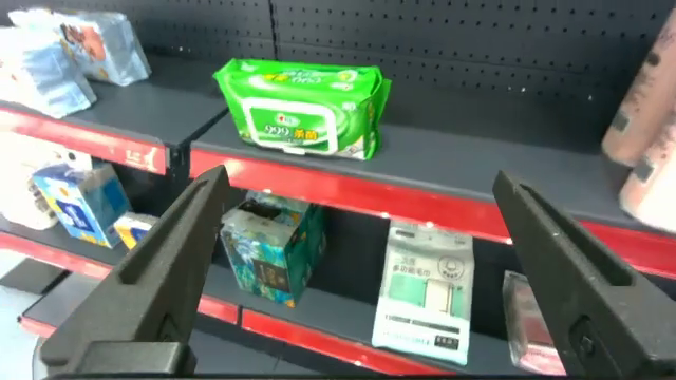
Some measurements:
Question: I'm about to grab the green wipes pack near (301, 106). How wide is it? I need it in millimeters. Number only.
Answer: 109

Question: What's the overall length of the green wipes pack near (301, 106)? I need it in millimeters. Number only.
Answer: 182

Question: Can you tell how far the green wipes pack near (301, 106) is from the camera? I need it in millimeters. Number only.
Answer: 383

